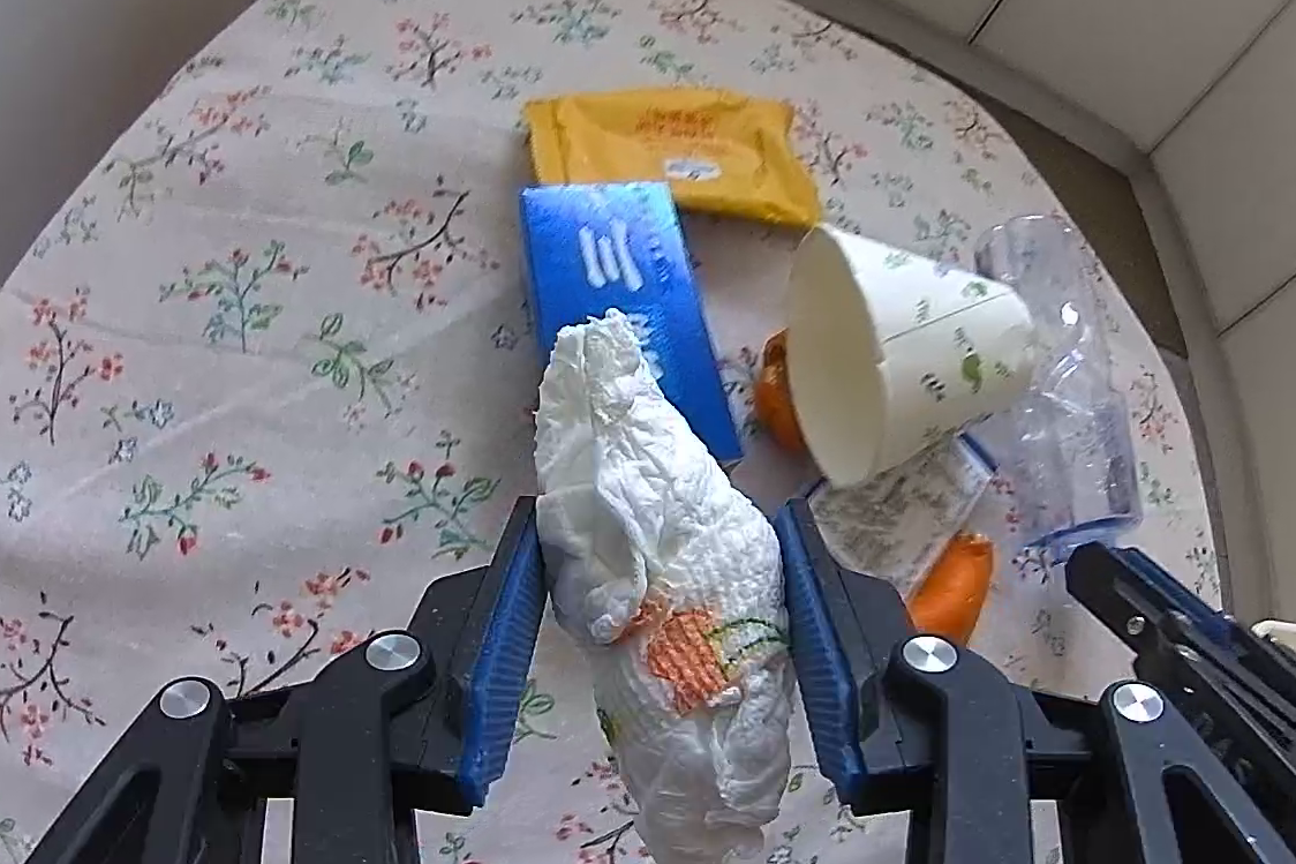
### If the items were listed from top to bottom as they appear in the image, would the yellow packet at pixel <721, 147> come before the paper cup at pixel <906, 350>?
yes

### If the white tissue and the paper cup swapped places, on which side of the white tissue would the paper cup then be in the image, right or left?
left

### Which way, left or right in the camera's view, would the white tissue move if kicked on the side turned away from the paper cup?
right

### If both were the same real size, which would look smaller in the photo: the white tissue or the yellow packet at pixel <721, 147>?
the yellow packet

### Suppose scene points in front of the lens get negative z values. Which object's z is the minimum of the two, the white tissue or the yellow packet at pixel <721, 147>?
the yellow packet

